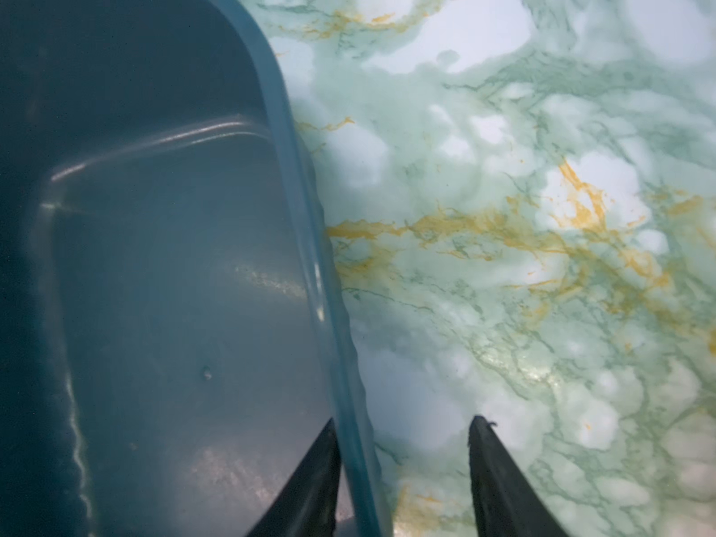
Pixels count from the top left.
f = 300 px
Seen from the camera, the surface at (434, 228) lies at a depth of 13.9 cm.
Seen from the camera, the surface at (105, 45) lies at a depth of 11.3 cm.
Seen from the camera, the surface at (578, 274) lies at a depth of 12.7 cm.
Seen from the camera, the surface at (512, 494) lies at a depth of 6.1 cm.
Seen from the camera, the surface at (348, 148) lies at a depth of 14.8 cm.
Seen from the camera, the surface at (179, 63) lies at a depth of 11.9 cm.
